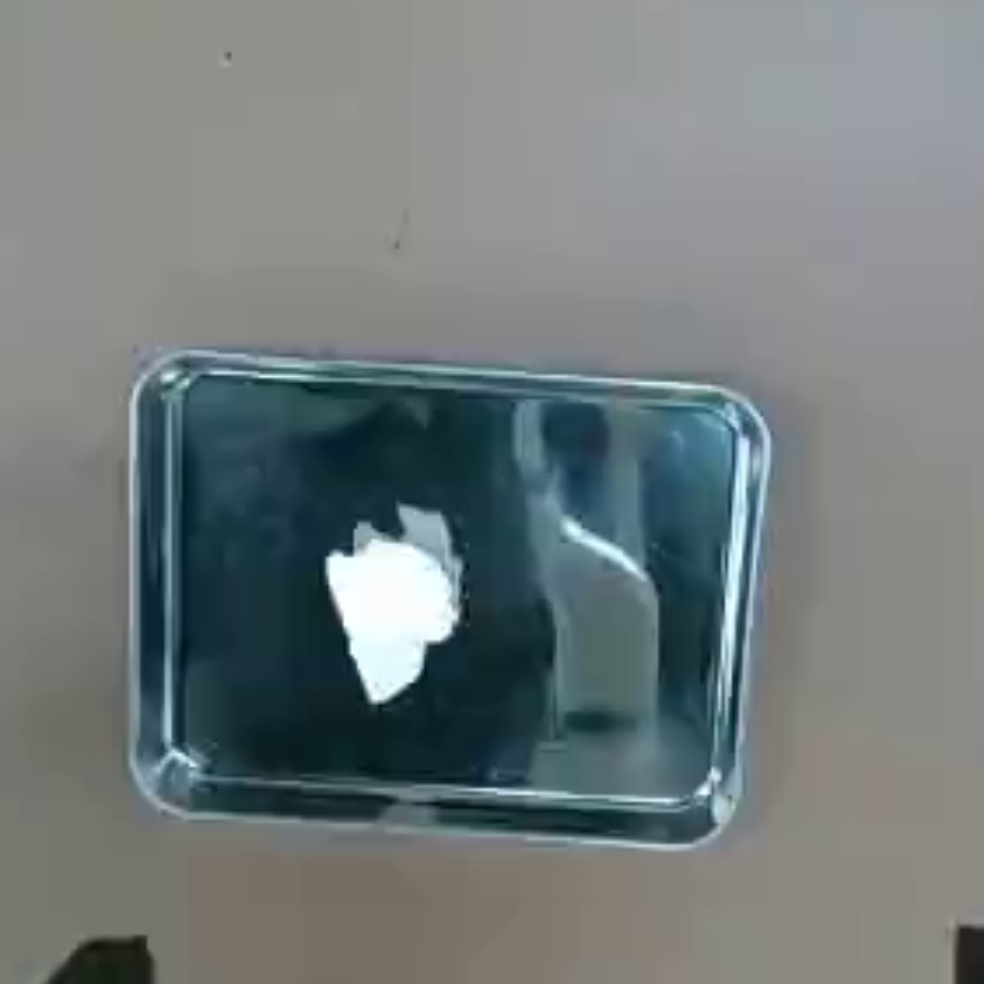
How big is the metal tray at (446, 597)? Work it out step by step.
Actual span ≈ 26.7 cm
Edge pixels: (131, 577), (749, 619)
Apparent span = sqrt((749 - 131)^2 + (619 - 577)^2) = 619 px
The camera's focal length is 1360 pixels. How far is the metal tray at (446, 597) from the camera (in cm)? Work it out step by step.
Depth = focal length * actual span / apparent span = 1360 * 26.7 / 619 = 58.7 cm
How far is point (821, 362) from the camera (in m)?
0.573
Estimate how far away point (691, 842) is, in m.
0.605
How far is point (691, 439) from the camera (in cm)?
57.4
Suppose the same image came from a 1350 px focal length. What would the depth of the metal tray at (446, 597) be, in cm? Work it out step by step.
Depth = focal length * actual span / apparent span = 1350 * 26.7 / 619 = 58.2 cm
